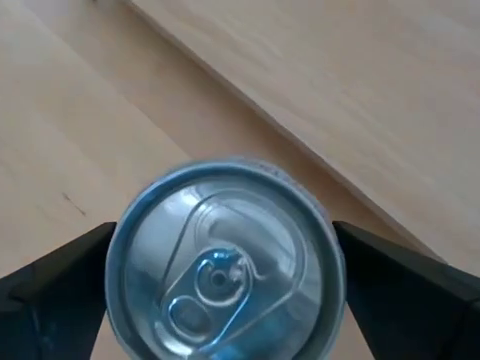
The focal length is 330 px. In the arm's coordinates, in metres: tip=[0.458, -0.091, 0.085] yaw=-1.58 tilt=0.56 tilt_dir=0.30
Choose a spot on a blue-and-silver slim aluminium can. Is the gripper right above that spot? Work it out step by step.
Blue-and-silver slim aluminium can: at (226, 271)
Spot straight below the gripper: (227, 236)
Offset right in the image ≈ 0.002 m
Offset up in the image ≈ -0.008 m
Image right, in the arm's axes = (cos(yaw), sin(yaw)) = (cos(-1.58), sin(-1.58)) = (-0.009, -1.000)
Image up, in the arm's axes = (-sin(yaw), cos(yaw)) = (1.000, -0.009)
Move = offset right × image right + offset up × image up = 0.002 × (-0.009, -1.000) + (-0.008) × (1.000, -0.009) = (-0.008, -0.002) m
Goal = tip + move = (0.458, -0.091) + (-0.008, -0.002) = (0.450, -0.093) m
Distance to move = √((-0.008)² + (-0.002)²) = 0.008 m
Lined up (within 0.02 m)? 0.008 < 0.02, so yes
